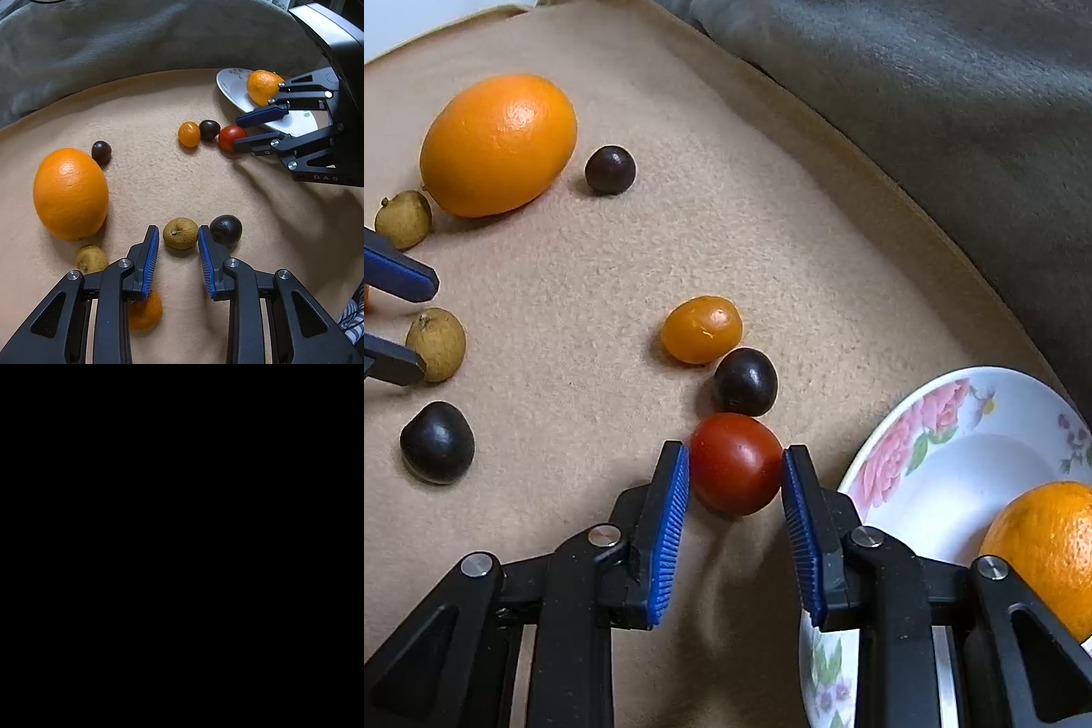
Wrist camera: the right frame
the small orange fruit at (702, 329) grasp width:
3.0 centimeters
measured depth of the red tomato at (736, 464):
11.7 centimeters
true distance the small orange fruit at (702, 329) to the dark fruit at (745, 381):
2.3 centimeters
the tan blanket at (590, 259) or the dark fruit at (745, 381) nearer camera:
the dark fruit
